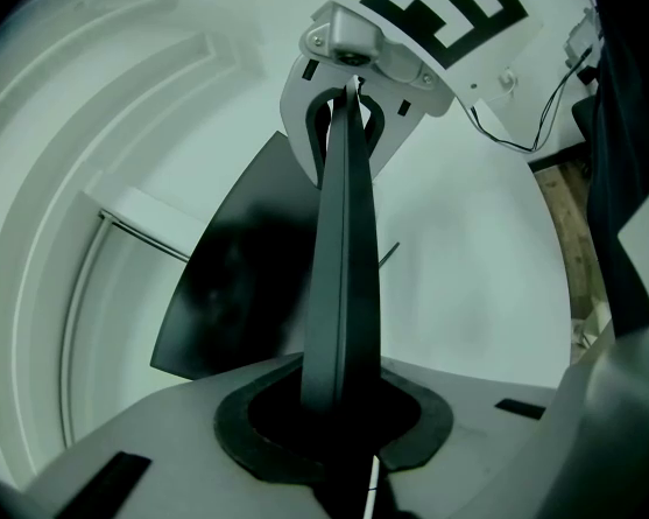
From where this photo was taken, how far away is the surface at (302,139)? Round it. Answer in a sentence.
It's 5in away.

Camera distance of the surface at (240,182)? Round it. Answer in a sentence.
That's 14in.

Judging from the image, how far is the surface at (302,139) from the surface at (217,203)? Round it. Tell me briefly.
Approximately 22in.

distance from camera to the surface at (167,316)? Round it. Tell me briefly.
Roughly 10in from the viewpoint.

Guess how far the surface at (478,230) is from the lens. Round it. Answer in a sentence.
The depth is 12in.

Please give distance of the surface at (191,197) from the surface at (240,182). Round it. Tell me briefly.
13in or so.

Work out how far the surface at (191,197) is from the camera's viewpoint. Round it. Answer in a sentence.
It's roughly 21in from the lens.

